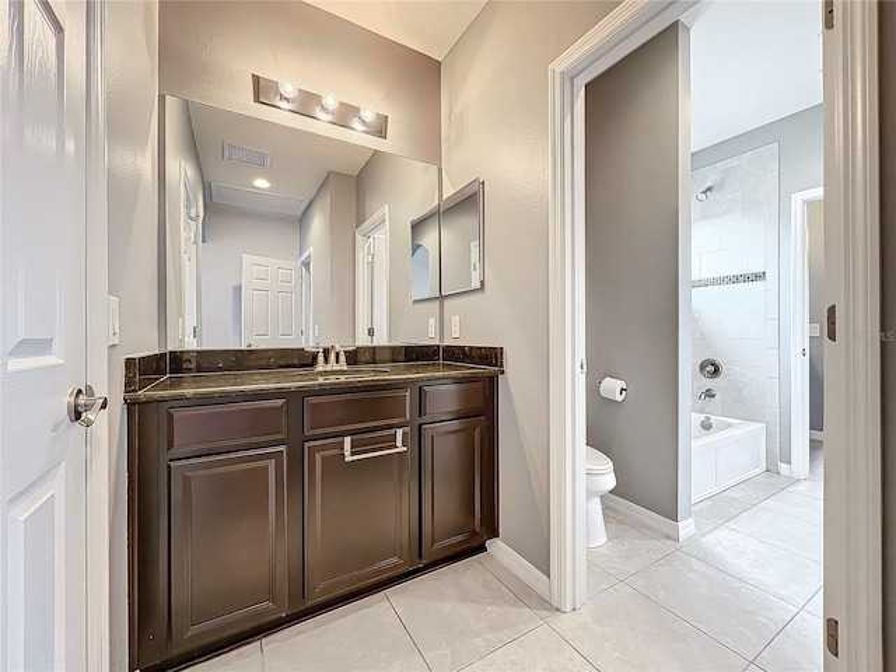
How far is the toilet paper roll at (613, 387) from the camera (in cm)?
223.9
